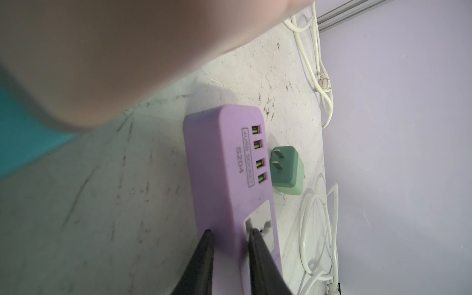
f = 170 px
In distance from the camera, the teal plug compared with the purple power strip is farther.
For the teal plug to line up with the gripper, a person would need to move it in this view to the left.
